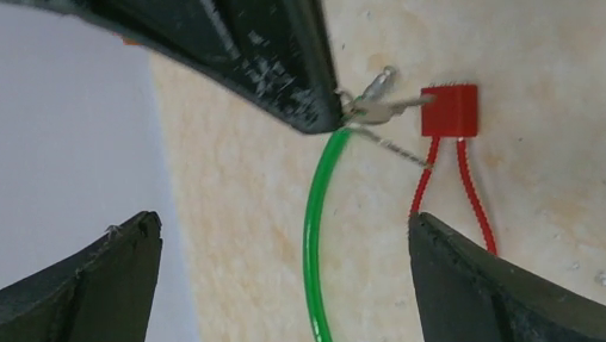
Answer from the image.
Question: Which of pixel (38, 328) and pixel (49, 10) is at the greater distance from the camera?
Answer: Pixel (49, 10)

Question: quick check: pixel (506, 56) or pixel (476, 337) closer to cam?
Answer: Pixel (476, 337)

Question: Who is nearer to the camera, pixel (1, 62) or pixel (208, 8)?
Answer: Pixel (208, 8)

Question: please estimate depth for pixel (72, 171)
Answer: Around 67.2 centimetres

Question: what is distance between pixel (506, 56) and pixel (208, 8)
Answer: Around 20.9 centimetres

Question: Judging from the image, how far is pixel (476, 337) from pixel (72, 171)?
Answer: Around 66.8 centimetres

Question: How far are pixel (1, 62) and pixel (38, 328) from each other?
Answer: Around 69.7 centimetres

